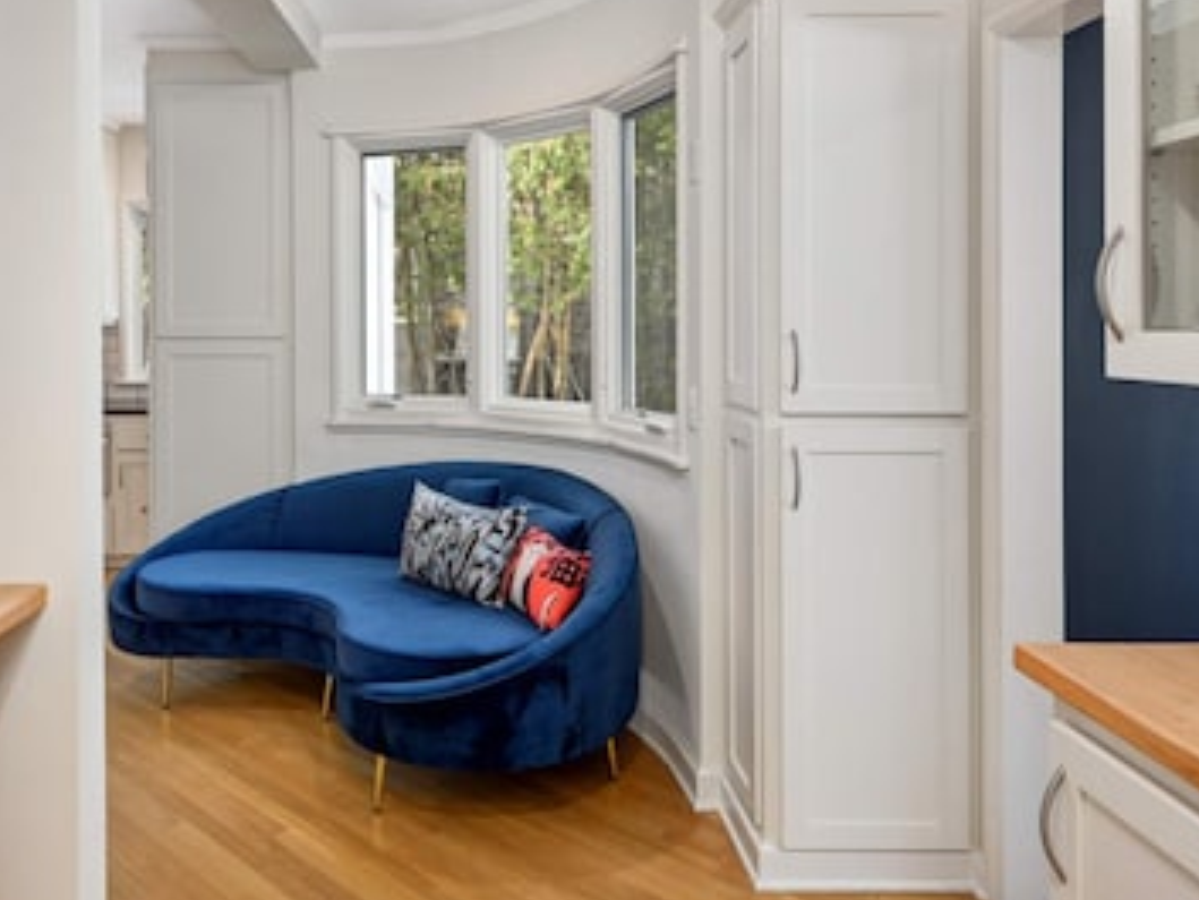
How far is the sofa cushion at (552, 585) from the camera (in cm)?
346.9
